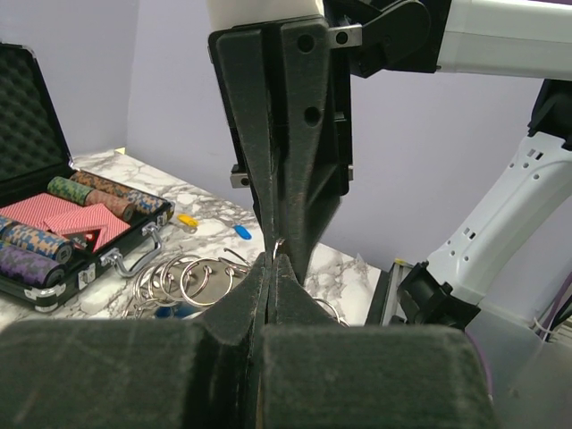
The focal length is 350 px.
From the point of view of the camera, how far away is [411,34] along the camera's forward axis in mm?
231

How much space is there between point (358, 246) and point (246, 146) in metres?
0.639

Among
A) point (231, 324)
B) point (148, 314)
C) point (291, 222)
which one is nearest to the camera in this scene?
point (231, 324)

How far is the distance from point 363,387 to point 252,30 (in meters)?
0.166

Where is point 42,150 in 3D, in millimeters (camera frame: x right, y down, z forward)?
(-428, -119, 602)

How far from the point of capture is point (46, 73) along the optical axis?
65.6 centimetres

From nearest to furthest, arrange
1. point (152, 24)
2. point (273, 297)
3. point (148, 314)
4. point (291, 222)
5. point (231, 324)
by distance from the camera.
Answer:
1. point (231, 324)
2. point (273, 297)
3. point (291, 222)
4. point (148, 314)
5. point (152, 24)

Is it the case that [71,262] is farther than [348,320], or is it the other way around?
[348,320]

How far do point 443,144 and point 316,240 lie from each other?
555 mm

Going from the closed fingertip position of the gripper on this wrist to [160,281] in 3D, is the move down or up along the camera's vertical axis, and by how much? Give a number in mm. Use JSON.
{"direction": "down", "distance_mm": 71}

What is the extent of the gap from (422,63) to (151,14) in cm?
74.2

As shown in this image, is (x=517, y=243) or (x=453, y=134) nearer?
(x=517, y=243)

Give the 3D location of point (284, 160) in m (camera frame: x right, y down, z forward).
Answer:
(-0.002, -0.028, 0.168)

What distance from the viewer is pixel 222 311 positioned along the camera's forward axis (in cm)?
8.5

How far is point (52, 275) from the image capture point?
0.399 m

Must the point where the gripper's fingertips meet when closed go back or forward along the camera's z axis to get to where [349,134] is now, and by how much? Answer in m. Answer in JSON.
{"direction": "forward", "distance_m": 0.050}

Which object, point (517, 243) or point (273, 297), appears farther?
point (517, 243)

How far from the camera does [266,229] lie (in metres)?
0.161

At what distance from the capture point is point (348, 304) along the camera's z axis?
0.580 meters

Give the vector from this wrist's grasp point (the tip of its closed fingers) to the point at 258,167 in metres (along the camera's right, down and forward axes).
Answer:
(-0.008, -0.043, 0.018)

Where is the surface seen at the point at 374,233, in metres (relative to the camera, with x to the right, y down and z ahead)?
(0.184, 0.032, 0.755)

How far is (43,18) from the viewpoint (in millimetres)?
612

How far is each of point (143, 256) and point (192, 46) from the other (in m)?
0.498

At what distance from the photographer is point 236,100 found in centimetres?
16.8

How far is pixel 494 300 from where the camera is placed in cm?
70.5

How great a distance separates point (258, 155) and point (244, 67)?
4.2 centimetres

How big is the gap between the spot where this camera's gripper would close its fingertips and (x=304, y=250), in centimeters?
1.7
